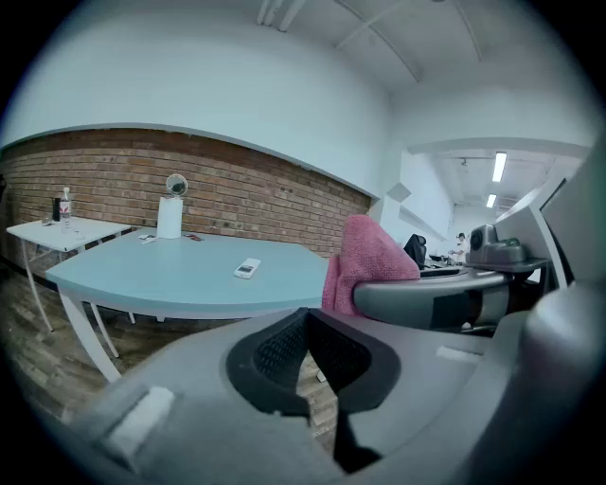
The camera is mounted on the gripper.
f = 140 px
estimated 3D distance, the point at 365,187 to the point at 400,224 - 113 cm.
measured depth of the point at 239,116 - 72 cm.
range to the point at 377,311 - 8 cm.
